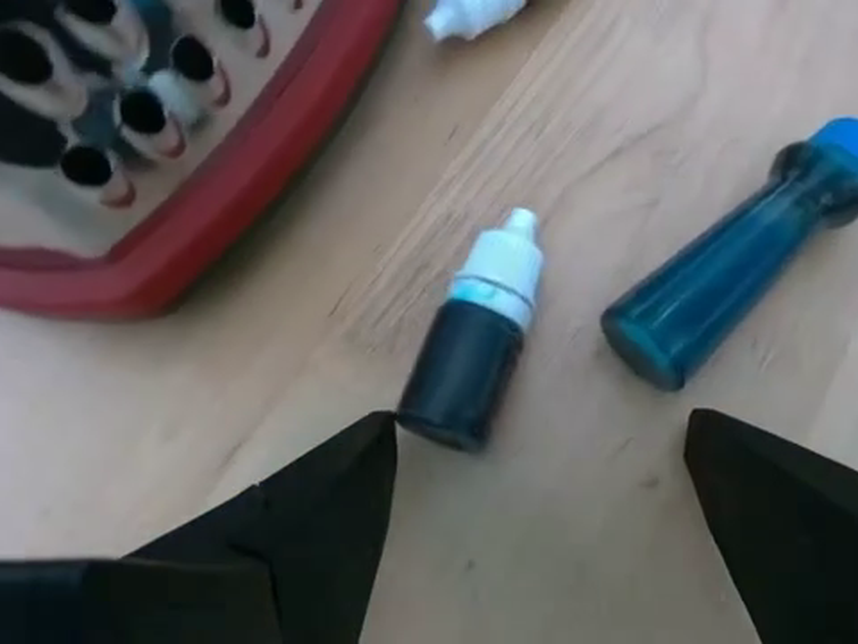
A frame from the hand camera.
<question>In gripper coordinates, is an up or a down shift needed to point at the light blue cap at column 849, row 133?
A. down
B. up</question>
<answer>B. up</answer>
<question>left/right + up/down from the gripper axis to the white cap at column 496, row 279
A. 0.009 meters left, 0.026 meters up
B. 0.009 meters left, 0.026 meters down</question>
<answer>A. 0.009 meters left, 0.026 meters up</answer>
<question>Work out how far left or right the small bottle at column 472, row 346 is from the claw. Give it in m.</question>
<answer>0.013 meters left</answer>
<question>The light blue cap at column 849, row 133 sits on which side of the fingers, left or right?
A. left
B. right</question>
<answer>B. right</answer>
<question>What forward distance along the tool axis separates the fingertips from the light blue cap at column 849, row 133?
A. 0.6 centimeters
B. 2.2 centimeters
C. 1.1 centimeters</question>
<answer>B. 2.2 centimeters</answer>
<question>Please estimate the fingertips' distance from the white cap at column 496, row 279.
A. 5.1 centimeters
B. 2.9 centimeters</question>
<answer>B. 2.9 centimeters</answer>
